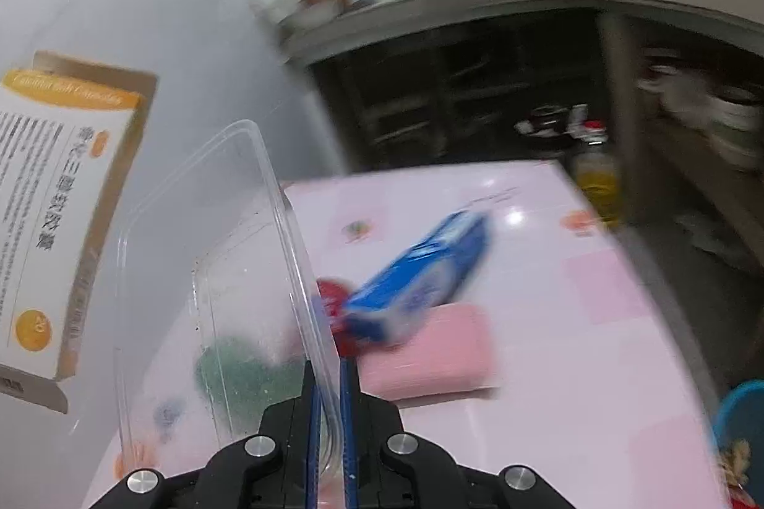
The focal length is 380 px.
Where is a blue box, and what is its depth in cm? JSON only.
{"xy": [424, 273], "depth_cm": 32.1}
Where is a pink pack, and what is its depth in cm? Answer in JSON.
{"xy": [430, 360], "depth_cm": 28.5}
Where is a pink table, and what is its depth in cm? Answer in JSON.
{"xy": [610, 366], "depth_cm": 23.6}
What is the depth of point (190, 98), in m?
0.670
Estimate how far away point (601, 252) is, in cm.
32.5
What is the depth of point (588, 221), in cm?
36.7
